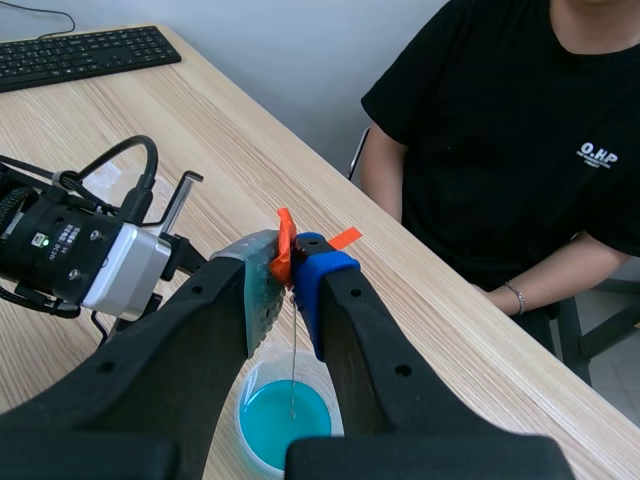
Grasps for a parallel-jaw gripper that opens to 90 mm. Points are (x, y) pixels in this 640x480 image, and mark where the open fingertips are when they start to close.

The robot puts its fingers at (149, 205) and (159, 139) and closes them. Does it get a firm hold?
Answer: No

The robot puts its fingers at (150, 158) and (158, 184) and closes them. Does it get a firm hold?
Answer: No

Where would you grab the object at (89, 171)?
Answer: [[127, 169], [166, 150]]

